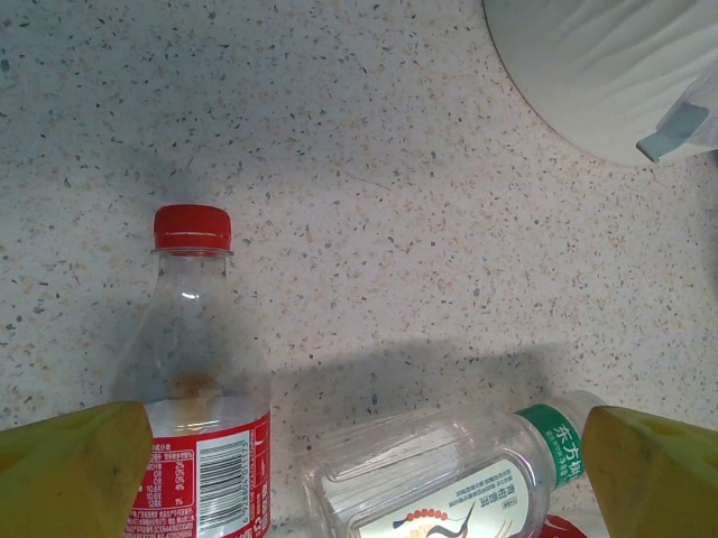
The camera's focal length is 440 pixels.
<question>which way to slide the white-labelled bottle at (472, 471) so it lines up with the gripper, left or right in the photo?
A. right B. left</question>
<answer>B.</answer>
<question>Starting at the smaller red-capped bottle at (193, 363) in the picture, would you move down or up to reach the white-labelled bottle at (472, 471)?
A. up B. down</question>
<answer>B.</answer>
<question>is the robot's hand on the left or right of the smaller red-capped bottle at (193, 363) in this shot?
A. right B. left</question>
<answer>A.</answer>
